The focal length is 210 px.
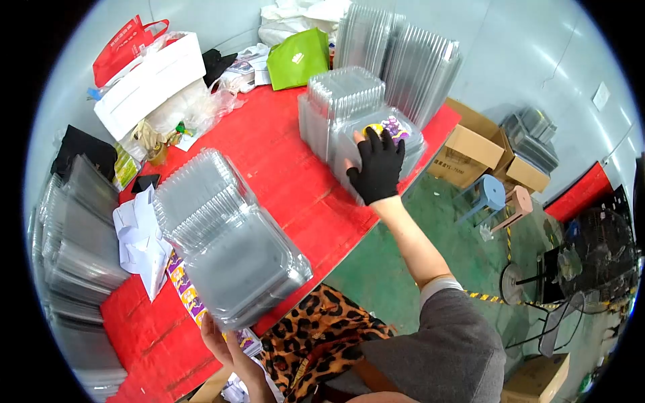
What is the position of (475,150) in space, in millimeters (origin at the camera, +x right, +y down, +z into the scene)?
(1176, -449, 1418)

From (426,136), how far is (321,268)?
603 millimetres

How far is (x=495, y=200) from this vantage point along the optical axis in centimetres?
130.9

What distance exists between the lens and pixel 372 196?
0.402 m

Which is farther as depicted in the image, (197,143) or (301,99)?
(197,143)

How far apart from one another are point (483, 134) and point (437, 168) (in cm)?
68.6

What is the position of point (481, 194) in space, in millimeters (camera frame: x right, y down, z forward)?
(1168, -73, 1364)

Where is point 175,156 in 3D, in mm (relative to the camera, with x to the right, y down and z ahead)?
(-637, -188, 612)

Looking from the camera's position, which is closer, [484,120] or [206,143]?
[206,143]

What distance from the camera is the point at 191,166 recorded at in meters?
0.322

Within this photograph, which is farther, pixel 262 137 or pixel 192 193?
pixel 262 137

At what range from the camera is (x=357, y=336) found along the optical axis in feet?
1.622

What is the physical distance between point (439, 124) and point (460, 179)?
133.0 cm

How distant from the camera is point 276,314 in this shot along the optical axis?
401mm

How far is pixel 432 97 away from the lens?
1.894 feet

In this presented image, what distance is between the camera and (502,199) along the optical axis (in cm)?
130.5

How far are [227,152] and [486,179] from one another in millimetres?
1724

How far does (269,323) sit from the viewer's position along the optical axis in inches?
15.53

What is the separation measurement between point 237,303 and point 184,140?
0.719 m

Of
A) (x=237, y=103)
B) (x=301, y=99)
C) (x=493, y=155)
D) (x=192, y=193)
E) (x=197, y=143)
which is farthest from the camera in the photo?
(x=493, y=155)

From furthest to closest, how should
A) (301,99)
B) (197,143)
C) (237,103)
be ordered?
(237,103)
(197,143)
(301,99)

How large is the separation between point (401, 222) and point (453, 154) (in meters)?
1.528

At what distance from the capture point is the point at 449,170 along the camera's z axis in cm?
176.0
